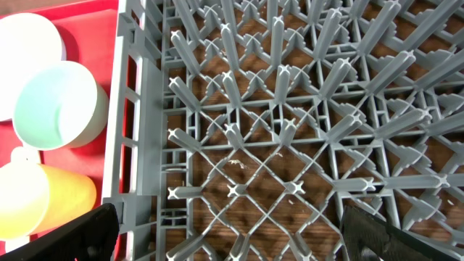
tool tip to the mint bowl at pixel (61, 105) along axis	25 cm
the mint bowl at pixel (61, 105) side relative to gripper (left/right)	left
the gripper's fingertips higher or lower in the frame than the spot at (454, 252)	higher
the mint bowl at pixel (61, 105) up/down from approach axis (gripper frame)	down: 4 cm
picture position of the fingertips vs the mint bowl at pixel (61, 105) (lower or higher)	lower
